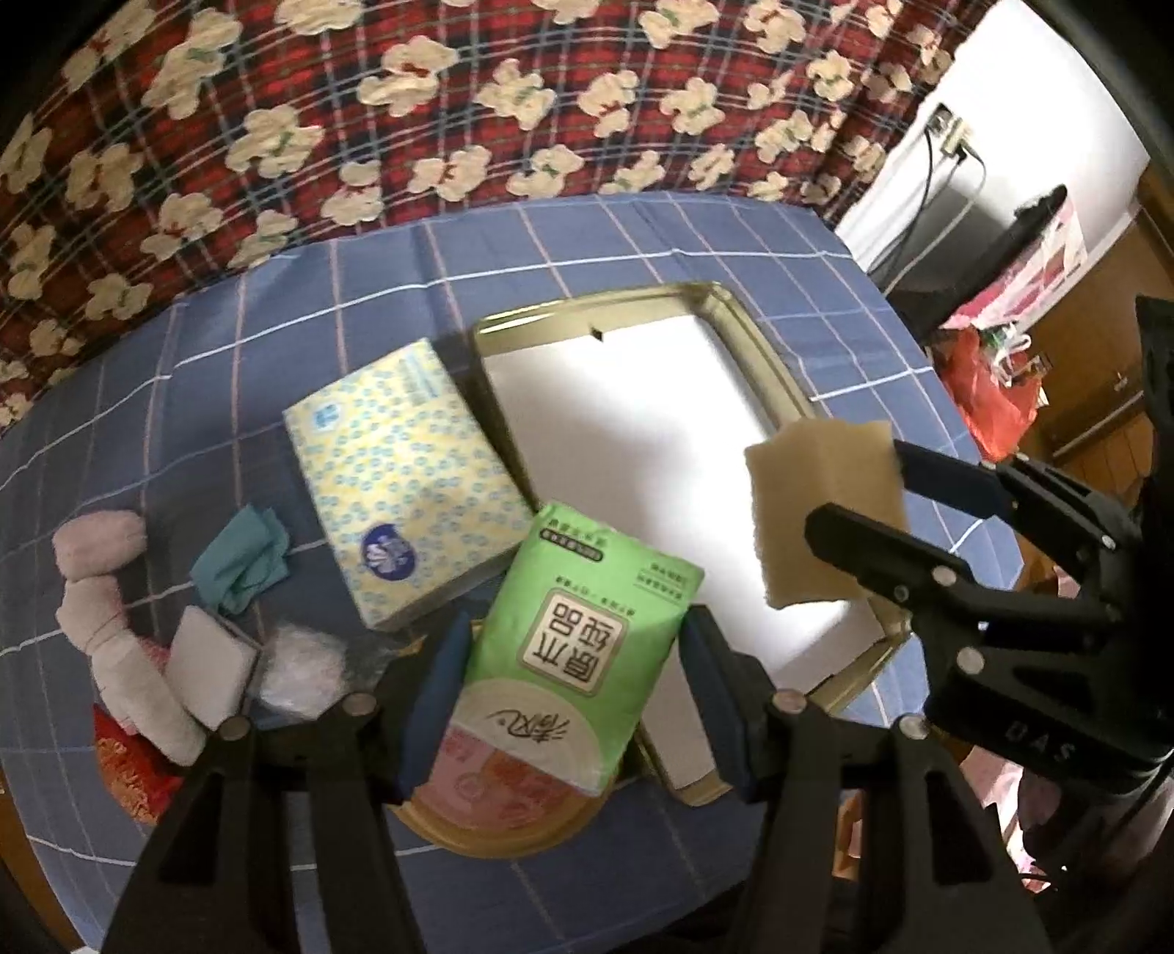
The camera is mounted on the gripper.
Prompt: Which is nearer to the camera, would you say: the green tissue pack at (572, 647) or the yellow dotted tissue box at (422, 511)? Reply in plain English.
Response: The green tissue pack is closer.

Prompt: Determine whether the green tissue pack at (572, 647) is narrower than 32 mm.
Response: no

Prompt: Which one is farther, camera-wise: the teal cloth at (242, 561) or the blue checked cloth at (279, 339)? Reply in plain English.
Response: The blue checked cloth.

